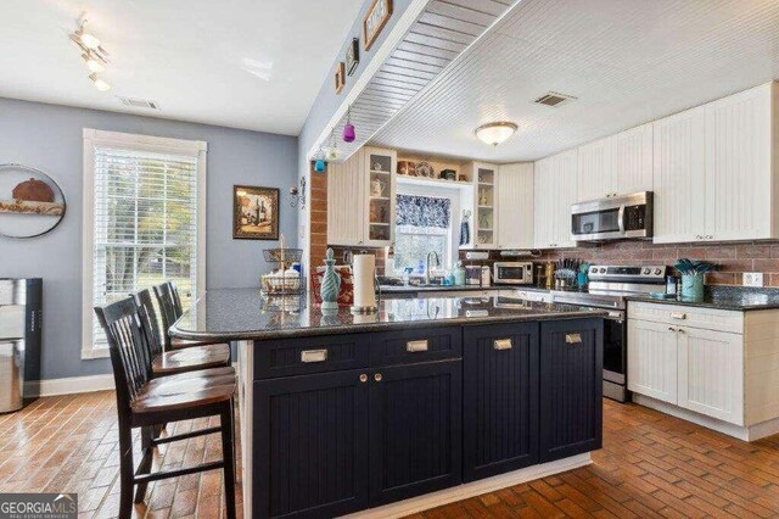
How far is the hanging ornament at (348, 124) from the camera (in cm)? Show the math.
Opposite edges: (349, 107), (348, 143)
True span ≈ 22.9 cm
Apparent span = √((349 - 348)² + (143 - 107)²) = 36 px
Focal length ≈ 380 px
Distance = focal length · true span / apparent span = 380 · 22.9 / 36 = 241.7 cm
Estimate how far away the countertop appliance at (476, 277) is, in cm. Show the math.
Opposite edges: (465, 276), (491, 276)
True span ≈ 31.6 cm
Apparent span = 491 - 465 = 26 px
Distance = focal length · true span / apparent span = 380 · 31.6 / 26 = 461.8 cm
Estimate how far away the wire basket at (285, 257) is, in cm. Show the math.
Opposite edges: (262, 254), (302, 254)
True span ≈ 33.3 cm
Apparent span = 302 - 262 = 40 px
Distance = focal length · true span / apparent span = 380 · 33.3 / 40 = 316.3 cm
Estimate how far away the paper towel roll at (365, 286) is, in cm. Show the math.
Opposite edges: (363, 253), (364, 311)
True span ≈ 29.8 cm
Apparent span = √((364 - 363)² + (311 - 253)²) = 58 px
Distance = focal length · true span / apparent span = 380 · 29.8 / 58 = 195.2 cm
